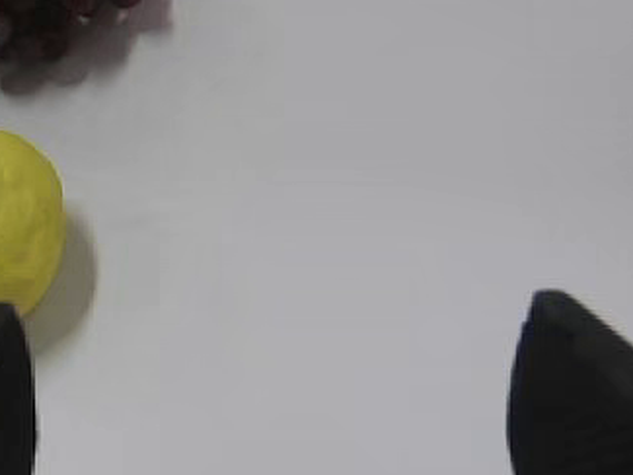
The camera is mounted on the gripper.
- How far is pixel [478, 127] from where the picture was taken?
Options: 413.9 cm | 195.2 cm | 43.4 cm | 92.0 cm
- 43.4 cm
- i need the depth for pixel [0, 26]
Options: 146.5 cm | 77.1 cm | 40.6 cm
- 40.6 cm
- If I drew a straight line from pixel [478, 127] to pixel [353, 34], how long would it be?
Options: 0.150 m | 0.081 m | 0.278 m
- 0.081 m
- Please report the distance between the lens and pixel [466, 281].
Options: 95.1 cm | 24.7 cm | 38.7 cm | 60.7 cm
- 38.7 cm
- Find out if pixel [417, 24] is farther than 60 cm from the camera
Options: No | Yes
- No
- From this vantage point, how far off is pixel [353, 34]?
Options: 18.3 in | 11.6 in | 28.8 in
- 18.3 in
